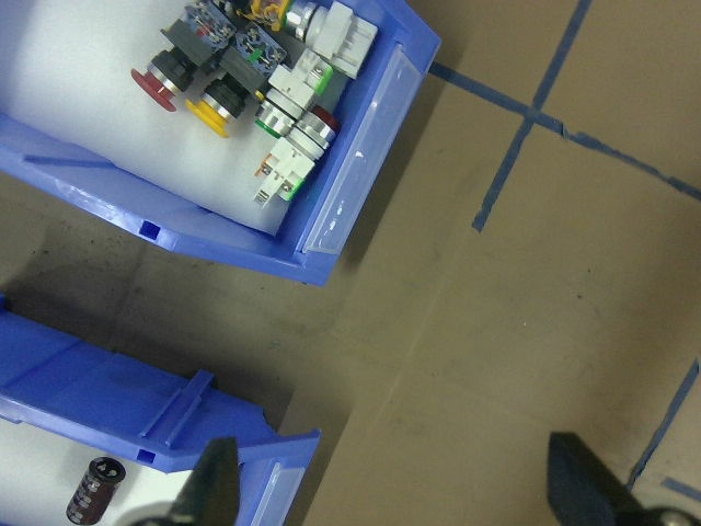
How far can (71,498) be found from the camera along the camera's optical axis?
0.409m

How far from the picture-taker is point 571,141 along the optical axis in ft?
1.373

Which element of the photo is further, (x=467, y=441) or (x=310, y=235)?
(x=467, y=441)

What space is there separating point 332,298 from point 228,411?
12.6 cm

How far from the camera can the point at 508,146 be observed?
16.44 inches

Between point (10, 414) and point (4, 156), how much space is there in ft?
0.508

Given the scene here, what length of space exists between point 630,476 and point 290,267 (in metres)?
0.372

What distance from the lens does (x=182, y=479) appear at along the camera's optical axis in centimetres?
43.2

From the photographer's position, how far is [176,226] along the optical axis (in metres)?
0.311

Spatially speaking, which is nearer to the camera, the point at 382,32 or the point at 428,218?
the point at 382,32

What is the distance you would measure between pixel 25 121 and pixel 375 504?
43.8 cm

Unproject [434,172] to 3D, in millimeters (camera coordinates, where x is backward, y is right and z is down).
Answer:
(-420, 66, -74)

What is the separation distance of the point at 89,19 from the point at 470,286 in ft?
1.211

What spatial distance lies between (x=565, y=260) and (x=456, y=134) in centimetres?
14.3

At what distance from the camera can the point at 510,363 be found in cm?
44.7

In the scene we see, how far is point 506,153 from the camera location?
1.373ft

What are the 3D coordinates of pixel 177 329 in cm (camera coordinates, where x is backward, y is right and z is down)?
(-43.6, -15.2, 5.8)

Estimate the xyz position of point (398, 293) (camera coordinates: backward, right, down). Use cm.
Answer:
(-43.5, 3.7, 2.7)

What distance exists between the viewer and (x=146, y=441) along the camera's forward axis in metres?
0.323

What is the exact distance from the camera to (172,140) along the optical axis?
0.397 metres
